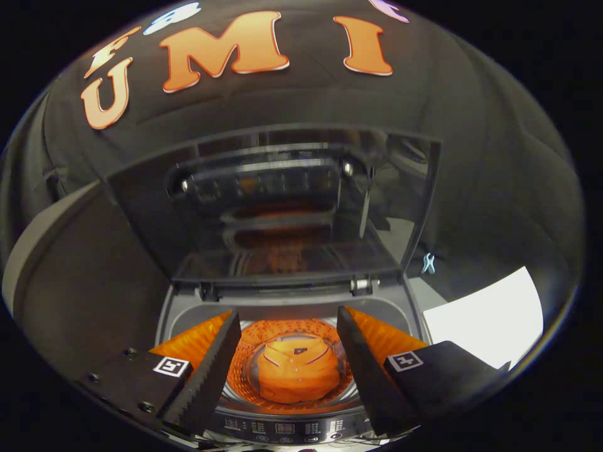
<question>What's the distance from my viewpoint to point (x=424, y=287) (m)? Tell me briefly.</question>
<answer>The range from the camera to point (x=424, y=287) is 1.064 m.</answer>
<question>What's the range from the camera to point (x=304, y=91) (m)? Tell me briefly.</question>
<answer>The depth of point (x=304, y=91) is 0.464 m.</answer>
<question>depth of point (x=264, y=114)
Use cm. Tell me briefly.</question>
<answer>From where the picture was taken, point (x=264, y=114) is about 50.1 cm away.</answer>
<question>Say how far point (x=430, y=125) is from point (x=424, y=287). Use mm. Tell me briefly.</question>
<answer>distance from point (x=430, y=125) to point (x=424, y=287) is roughly 1063 mm</answer>
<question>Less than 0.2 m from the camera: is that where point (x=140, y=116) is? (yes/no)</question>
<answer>No</answer>
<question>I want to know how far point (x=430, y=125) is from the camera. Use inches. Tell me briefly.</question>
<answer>The distance from the camera to point (x=430, y=125) is 21.5 in.</answer>
